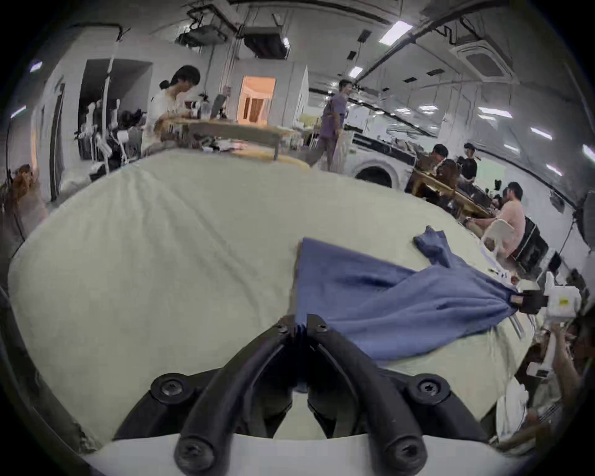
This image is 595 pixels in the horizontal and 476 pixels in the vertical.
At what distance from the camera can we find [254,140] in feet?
3.350

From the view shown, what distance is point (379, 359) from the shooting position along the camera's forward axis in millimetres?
140

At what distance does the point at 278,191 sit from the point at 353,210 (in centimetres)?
23.0

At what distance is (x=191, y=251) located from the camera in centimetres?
23.5

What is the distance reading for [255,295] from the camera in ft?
0.677

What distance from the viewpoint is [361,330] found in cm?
15.8

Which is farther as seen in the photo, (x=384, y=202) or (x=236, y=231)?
(x=384, y=202)

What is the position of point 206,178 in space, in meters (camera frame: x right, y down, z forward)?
(-0.282, -0.186, 0.479)

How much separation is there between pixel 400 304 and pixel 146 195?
1.875ft

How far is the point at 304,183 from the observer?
0.637 metres

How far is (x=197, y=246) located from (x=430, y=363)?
378 mm

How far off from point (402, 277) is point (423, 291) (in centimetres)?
4.9

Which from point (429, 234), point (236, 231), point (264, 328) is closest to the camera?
point (264, 328)

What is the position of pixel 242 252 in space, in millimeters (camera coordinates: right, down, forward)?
(-84, 21, 261)

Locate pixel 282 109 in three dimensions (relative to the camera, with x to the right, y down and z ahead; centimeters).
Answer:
(-48.5, -418.3, 470.7)

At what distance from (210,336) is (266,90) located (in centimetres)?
663.8

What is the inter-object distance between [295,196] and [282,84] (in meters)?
6.021

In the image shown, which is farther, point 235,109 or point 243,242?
point 235,109

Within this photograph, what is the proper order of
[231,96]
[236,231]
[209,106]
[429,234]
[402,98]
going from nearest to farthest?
[236,231], [429,234], [209,106], [231,96], [402,98]

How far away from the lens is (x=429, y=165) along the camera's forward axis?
1.405m

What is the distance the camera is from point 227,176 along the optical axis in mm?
531

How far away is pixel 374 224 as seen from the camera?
0.466 metres

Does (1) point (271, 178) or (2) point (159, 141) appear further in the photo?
(2) point (159, 141)
